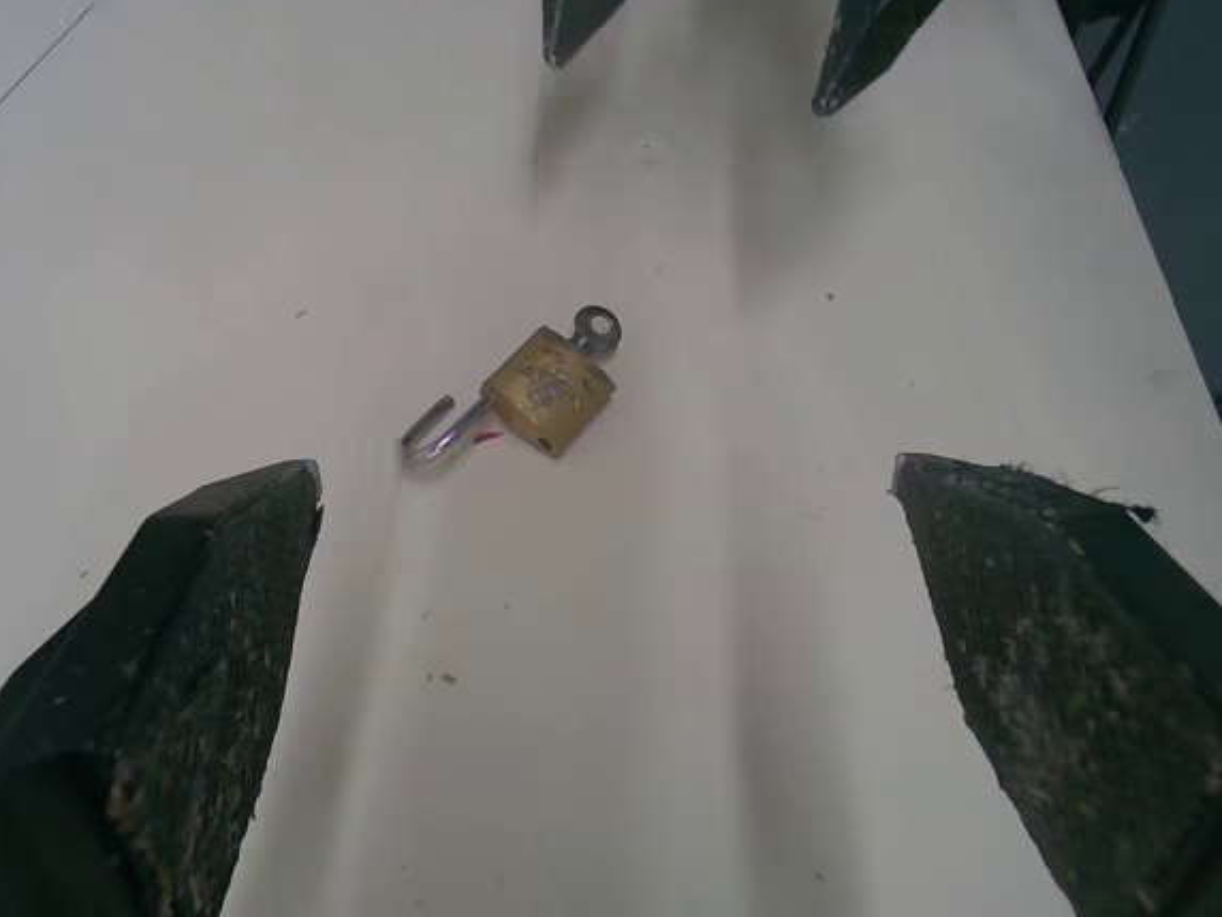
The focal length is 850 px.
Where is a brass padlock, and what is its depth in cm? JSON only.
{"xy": [550, 387], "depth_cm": 18.9}
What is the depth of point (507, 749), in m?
0.154
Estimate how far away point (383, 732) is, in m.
0.158
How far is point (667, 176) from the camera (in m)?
0.241
